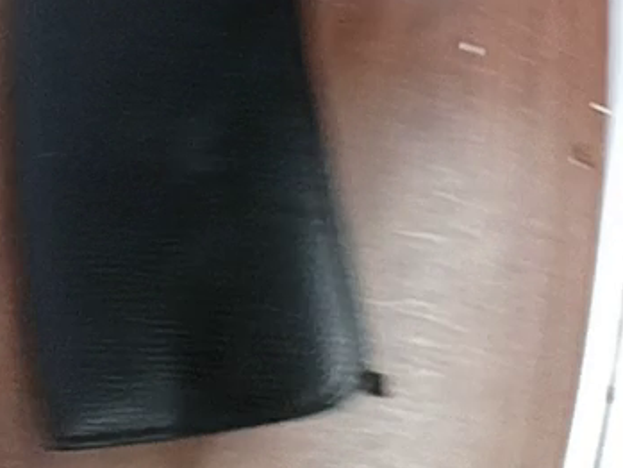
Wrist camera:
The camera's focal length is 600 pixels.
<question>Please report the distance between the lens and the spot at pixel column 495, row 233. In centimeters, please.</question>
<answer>22.2 cm</answer>
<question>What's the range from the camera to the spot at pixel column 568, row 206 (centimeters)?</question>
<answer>23.1 cm</answer>
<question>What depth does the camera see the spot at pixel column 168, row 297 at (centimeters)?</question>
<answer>16.6 cm</answer>
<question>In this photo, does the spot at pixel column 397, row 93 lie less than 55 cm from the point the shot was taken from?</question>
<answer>Yes</answer>
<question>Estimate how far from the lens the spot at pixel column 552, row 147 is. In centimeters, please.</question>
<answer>23.5 cm</answer>
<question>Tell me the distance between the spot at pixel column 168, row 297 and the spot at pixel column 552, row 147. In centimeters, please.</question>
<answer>16.6 cm</answer>
